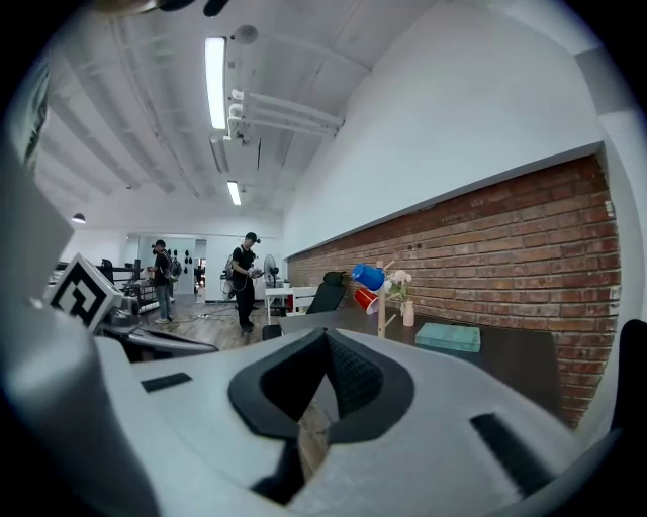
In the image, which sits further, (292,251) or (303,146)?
(292,251)

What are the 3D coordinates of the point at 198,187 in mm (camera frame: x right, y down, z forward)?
(-3838, -2014, 3656)

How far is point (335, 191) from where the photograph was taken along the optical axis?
1742 millimetres

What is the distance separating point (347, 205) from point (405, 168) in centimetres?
71.8

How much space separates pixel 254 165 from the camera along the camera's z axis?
2.291m

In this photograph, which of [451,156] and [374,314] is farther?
[374,314]

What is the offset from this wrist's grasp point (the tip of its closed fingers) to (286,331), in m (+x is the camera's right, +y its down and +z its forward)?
(-0.188, 0.359, 0.622)

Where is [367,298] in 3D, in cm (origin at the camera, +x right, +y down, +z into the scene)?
(14.3, 15.0, 47.8)

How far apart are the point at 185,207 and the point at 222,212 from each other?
1.476 meters

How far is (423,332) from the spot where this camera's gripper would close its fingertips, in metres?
0.663

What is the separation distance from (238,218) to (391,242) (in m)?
5.153

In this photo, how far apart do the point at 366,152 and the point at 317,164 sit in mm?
1363

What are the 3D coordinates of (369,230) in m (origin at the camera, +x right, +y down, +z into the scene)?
(0.424, -0.208, 1.375)

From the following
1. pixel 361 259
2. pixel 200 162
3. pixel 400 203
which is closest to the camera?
pixel 400 203

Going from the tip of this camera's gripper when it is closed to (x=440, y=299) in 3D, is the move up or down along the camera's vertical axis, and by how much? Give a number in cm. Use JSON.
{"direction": "down", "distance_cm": 22.1}

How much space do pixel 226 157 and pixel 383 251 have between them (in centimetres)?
270.8

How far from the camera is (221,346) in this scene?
1693mm

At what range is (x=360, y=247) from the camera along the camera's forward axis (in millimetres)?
1498

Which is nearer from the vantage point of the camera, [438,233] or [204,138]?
[438,233]

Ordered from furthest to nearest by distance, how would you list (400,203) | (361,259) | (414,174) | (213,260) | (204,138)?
(213,260), (204,138), (361,259), (400,203), (414,174)

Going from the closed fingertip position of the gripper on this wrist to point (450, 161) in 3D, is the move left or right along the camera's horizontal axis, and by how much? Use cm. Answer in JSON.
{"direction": "right", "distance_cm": 64.4}

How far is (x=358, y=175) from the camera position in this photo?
1307 mm

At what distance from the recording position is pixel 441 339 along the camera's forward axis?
44.4 centimetres

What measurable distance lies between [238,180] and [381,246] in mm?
3811

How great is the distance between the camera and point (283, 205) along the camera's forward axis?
499.5 cm

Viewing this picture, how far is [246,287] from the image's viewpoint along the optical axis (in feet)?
8.231

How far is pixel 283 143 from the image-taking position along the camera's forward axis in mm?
2348
